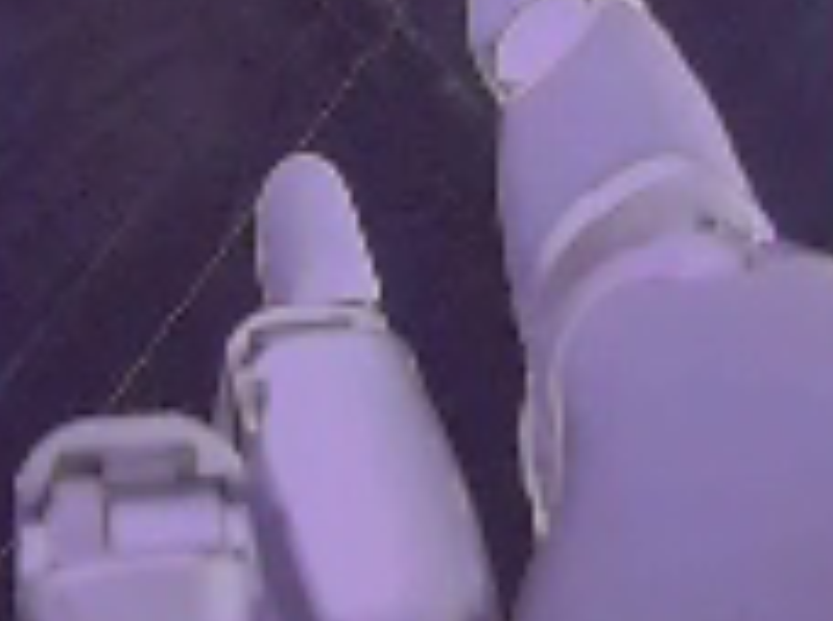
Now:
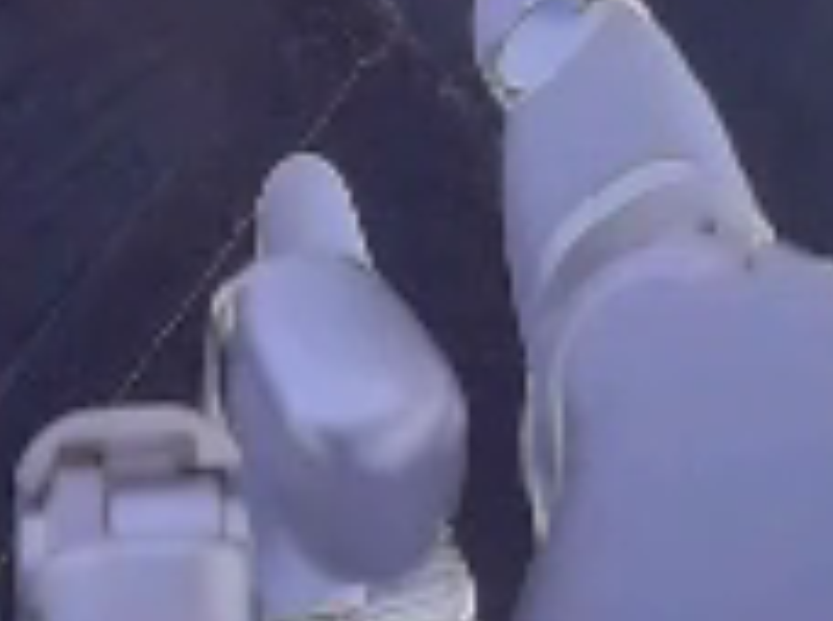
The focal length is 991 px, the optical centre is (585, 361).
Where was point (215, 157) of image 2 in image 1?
[217, 150]
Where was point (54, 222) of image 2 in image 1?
[58, 214]
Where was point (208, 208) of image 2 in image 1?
[210, 201]
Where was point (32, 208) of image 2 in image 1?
[36, 200]
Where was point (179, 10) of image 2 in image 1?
[181, 4]
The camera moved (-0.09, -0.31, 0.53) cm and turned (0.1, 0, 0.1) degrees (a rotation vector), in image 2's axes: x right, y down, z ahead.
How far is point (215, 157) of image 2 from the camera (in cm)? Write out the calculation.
Match in image 1: (217, 150)
Lens distortion: too large to triangulate
Depth ~ 80.9 cm
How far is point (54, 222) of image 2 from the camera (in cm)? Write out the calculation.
Match in image 1: (58, 214)
Lens distortion: too large to triangulate
Depth ~ 71.1 cm
